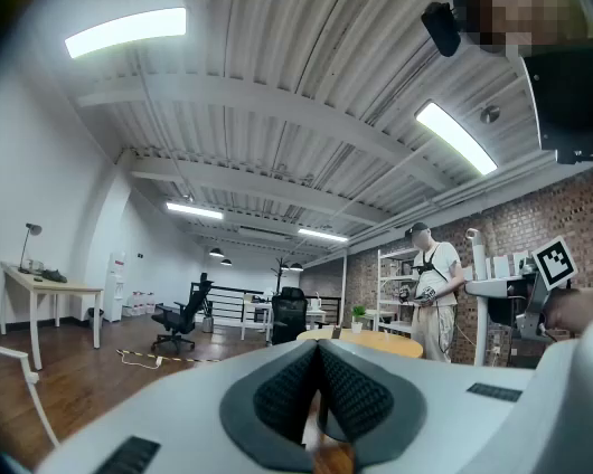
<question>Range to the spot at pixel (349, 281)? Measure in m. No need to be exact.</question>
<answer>Somewhere near 5.9 meters.</answer>
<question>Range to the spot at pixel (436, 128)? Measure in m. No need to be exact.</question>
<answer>Somewhere near 1.1 meters.</answer>
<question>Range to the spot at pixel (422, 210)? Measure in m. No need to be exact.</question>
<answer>Somewhere near 3.0 meters.</answer>
